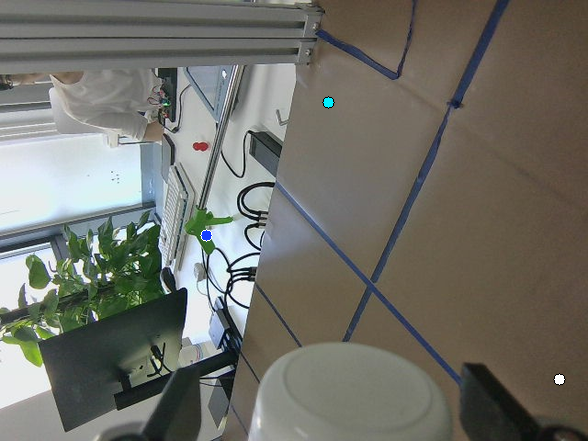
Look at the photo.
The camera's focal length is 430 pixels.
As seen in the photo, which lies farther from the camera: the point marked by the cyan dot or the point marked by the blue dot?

The point marked by the blue dot

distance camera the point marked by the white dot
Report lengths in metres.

0.376 m

